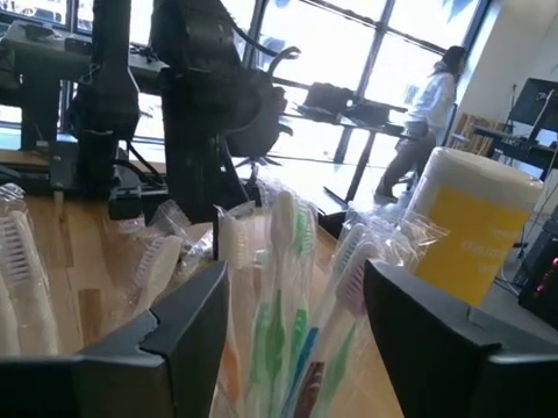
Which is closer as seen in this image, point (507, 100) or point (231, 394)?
point (231, 394)

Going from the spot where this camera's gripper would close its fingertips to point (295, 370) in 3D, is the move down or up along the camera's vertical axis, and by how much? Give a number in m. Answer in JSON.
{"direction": "down", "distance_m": 0.070}

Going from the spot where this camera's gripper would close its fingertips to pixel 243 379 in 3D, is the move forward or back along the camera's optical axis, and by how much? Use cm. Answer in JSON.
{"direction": "forward", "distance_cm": 10.8}

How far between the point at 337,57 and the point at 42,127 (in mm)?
3607

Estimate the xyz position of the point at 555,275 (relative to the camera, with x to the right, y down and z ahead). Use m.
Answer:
(1.909, 0.464, 2.650)

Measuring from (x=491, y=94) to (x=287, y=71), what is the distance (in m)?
2.502

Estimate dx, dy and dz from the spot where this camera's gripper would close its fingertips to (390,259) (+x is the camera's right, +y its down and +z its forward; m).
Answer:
(0.037, 0.002, 0.042)

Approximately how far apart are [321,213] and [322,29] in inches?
141.45

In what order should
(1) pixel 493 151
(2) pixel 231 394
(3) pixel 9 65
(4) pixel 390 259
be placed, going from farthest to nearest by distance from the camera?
(1) pixel 493 151
(3) pixel 9 65
(2) pixel 231 394
(4) pixel 390 259

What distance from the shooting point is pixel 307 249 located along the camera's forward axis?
22.0 cm

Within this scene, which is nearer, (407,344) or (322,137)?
(407,344)

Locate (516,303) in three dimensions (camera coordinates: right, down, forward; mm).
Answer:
(1730, 691, 2783)

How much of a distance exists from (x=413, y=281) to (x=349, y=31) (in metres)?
4.302

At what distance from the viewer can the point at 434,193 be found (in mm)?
374

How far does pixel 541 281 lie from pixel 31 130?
10.340 ft

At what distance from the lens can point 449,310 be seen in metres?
0.074

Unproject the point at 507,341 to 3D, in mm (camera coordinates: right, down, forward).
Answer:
(37, 22, 62)

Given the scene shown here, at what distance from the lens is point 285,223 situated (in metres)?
0.205

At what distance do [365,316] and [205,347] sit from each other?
106 millimetres

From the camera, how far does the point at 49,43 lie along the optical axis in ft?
2.676

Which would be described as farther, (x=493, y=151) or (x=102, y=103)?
(x=493, y=151)

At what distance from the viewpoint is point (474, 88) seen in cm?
448.1

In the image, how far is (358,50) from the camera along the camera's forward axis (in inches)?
159.32

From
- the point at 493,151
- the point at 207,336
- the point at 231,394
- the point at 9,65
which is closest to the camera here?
the point at 207,336

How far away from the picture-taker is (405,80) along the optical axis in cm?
447.4

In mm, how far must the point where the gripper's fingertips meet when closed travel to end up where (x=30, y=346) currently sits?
126

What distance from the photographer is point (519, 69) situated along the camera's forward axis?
172.80 inches
